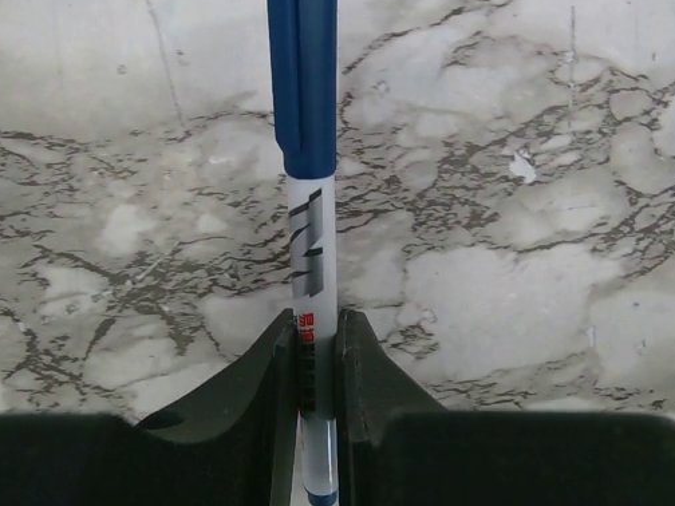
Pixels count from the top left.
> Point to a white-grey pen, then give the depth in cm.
<312, 252>, 11 cm
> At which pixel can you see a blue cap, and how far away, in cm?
<303, 56>, 10 cm
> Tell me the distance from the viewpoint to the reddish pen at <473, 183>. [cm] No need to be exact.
not in frame
